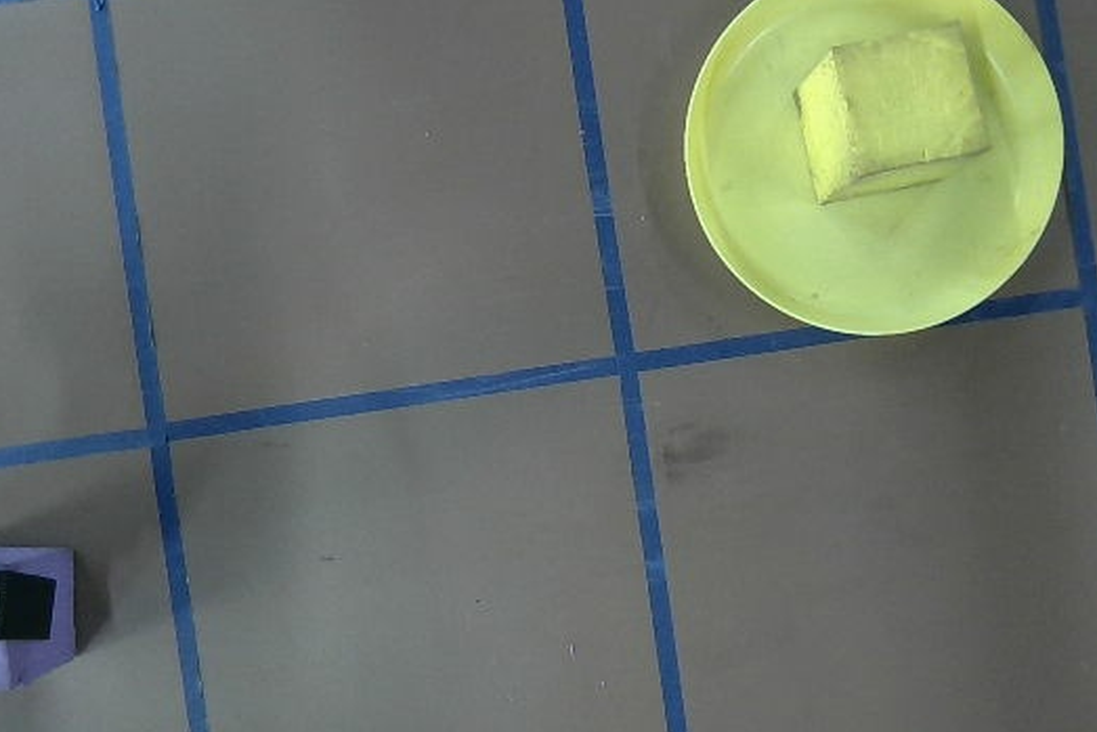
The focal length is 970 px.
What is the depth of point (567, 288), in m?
0.498
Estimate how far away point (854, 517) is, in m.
0.498
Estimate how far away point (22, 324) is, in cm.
50.2
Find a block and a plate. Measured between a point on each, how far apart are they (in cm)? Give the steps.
Block: pixel (892, 118), depth ≈ 44.8 cm
Plate: pixel (896, 261), depth ≈ 49.2 cm
Difference across the image ≈ 6.2 cm
Depth difference = 49.2 - 44.8 = 4.4 cm
Total distance = √(difference across the image² + depth difference²) = √(6.2² + 4.4²) = 7.6 cm
